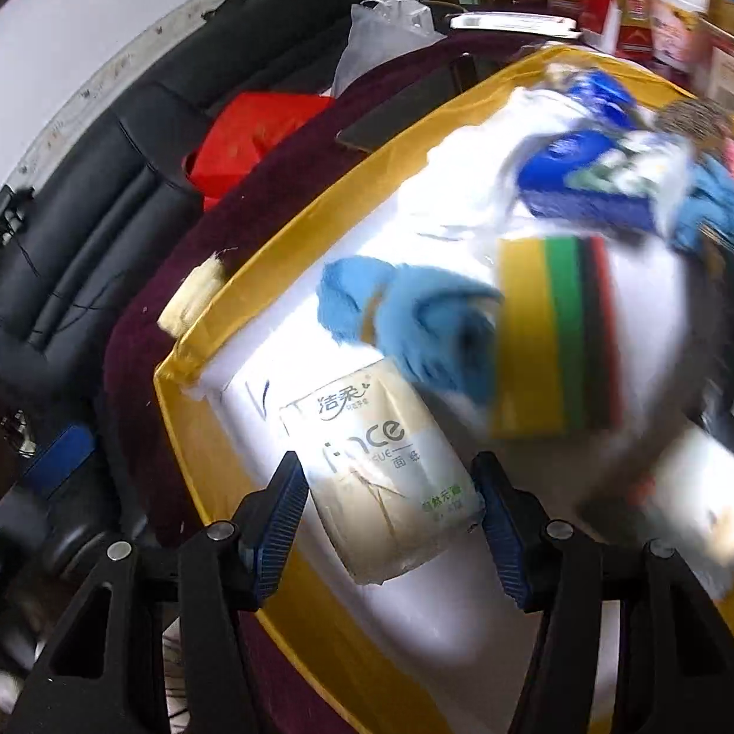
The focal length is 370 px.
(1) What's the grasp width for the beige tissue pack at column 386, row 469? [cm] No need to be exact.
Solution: 5cm
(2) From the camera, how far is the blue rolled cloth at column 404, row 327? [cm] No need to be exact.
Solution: 13cm
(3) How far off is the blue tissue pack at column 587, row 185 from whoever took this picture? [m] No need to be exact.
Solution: 0.11m
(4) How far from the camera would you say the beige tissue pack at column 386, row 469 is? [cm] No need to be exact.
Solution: 11cm
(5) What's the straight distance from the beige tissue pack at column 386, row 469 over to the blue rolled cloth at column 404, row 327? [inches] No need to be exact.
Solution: 2in
